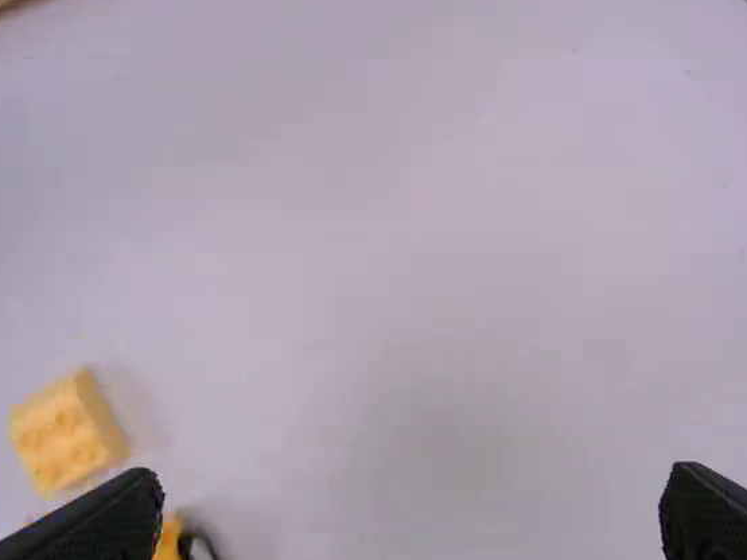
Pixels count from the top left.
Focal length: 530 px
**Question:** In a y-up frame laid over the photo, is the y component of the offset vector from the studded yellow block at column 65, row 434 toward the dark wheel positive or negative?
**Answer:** Negative

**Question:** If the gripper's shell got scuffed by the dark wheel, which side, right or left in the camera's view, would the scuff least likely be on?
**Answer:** Right

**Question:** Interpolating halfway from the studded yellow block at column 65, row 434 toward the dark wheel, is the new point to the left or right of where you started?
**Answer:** Right

